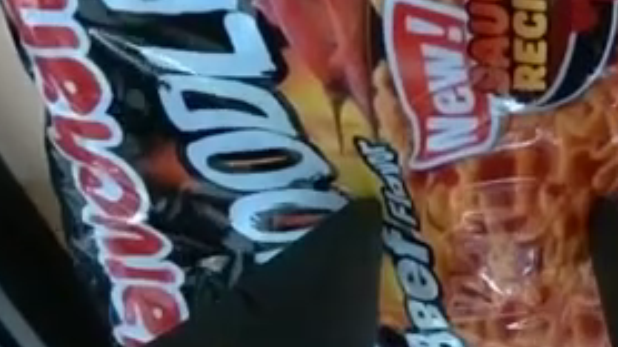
How far does the camera sit from the black packet seen at (392,32)? The depth is 89 millimetres.
How far is the black packet seen at (392,32) from the spot at (472,34)? The distance is about 10 millimetres.
The spot at (456,85) — depth? 91 millimetres, roughly.
Are the camera and the spot at (292,83) separated by more than 40 millimetres? Return a boolean. True
Next, the distance between the spot at (581,43) and the spot at (292,83). Somewhere around 38 millimetres.
Compute the depth of the spot at (312,167) in camera coordinates. Around 103 millimetres.
Is the spot at (472,34) farther from the camera than the spot at (196,219)? Return a boolean. False
